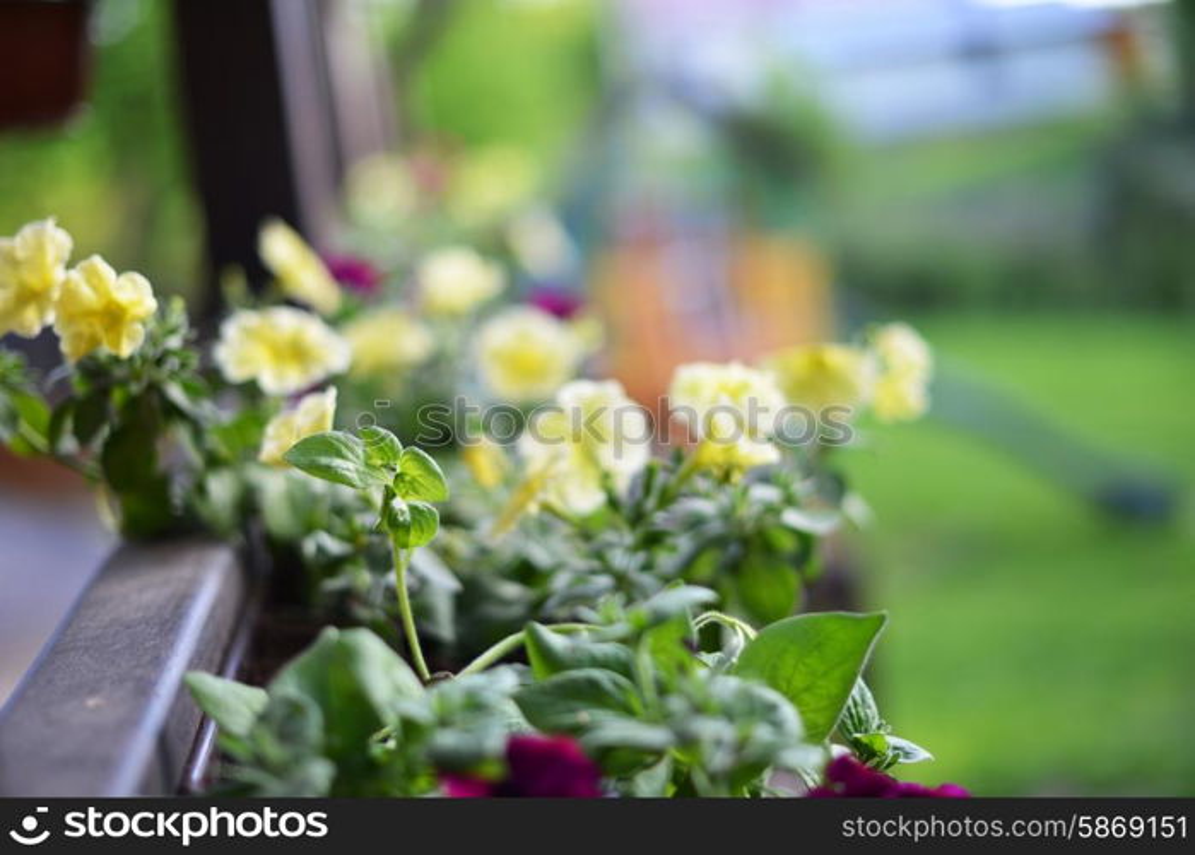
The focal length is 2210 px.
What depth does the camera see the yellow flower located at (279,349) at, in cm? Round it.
92 cm

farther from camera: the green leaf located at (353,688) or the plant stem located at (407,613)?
The plant stem

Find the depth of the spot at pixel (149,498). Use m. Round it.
0.90 m

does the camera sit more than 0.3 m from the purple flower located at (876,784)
Yes

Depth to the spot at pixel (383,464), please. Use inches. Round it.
29 in

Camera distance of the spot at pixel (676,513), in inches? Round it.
35 in

